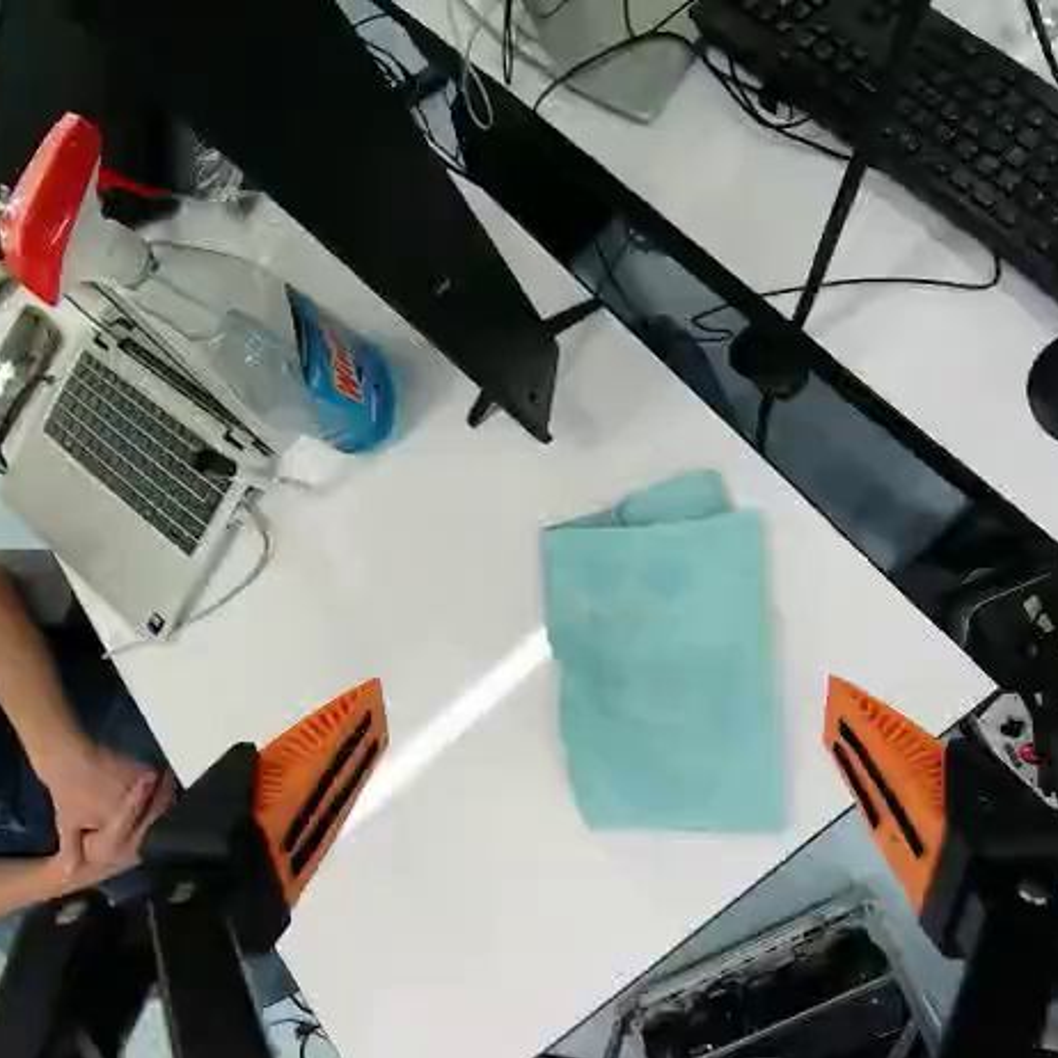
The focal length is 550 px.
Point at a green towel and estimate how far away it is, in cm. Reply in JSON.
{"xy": [672, 662], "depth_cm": 41.1}
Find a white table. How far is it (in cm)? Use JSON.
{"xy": [415, 962], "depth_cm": 45.6}
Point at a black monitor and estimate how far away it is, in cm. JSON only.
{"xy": [337, 198], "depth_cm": 20.0}
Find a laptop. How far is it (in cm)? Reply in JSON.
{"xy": [138, 472], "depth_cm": 56.9}
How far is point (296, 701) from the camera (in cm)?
51.1
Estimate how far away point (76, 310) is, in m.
0.624
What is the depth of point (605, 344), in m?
0.473
